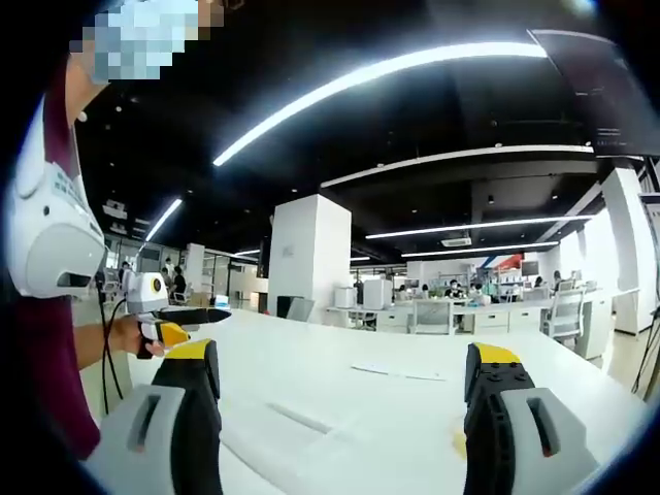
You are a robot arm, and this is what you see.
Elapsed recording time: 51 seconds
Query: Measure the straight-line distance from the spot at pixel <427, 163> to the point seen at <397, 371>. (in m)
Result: 3.01 meters
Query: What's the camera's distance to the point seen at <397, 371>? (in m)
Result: 0.55 meters
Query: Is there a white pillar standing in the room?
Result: Yes, there is.
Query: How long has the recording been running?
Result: 51 seconds
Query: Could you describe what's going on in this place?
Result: This is a wide, fisheye-style view of a large open office with a dark ceiling and a white table in front. Two gripper fingers with yellow tips reach in from the bottom, and someone at the left is holding a device with a yellow and black part. Farther back there are desks, chairs and several people.
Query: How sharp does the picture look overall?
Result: It is fairly soft, with the people and desks in the background lacking fine detail.
